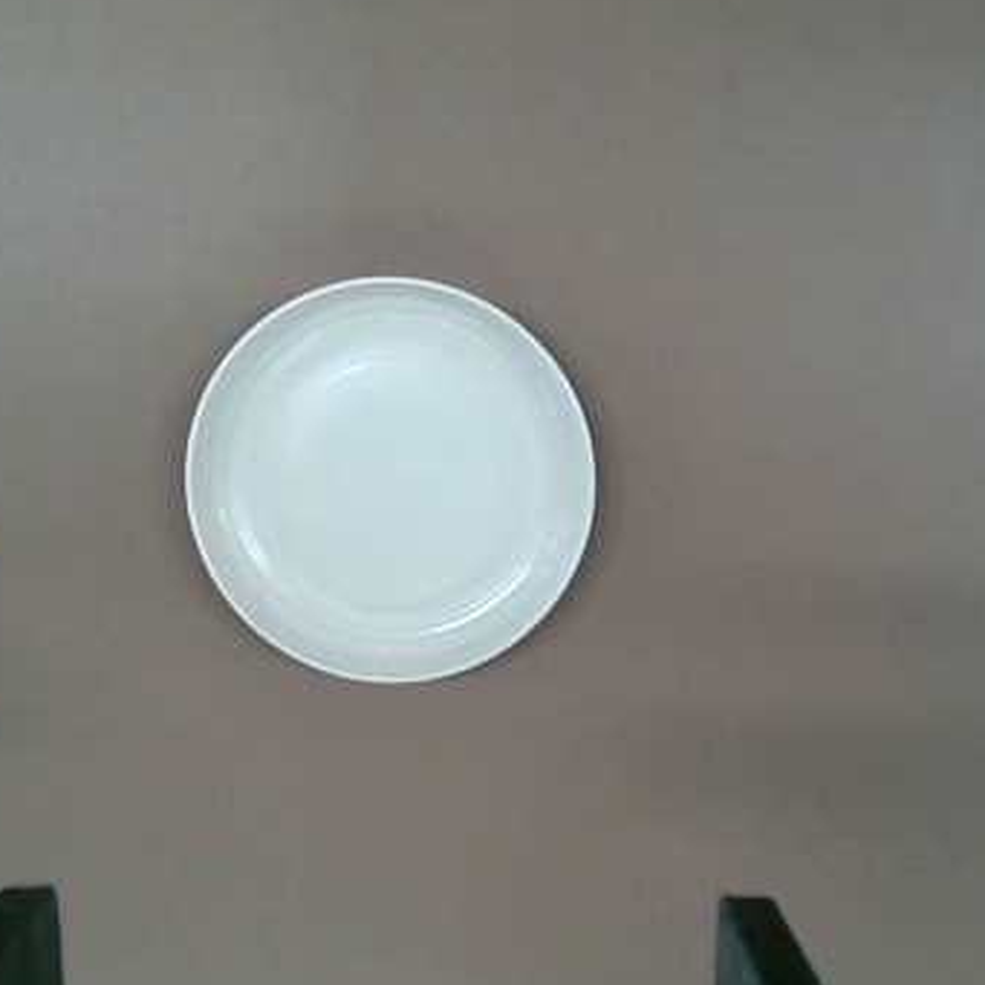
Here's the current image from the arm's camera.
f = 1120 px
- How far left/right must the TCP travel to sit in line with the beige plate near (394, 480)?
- Left 0.024 meters
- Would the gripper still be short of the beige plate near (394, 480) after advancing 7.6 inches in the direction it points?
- Yep
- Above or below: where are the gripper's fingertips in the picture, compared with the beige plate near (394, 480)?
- Below
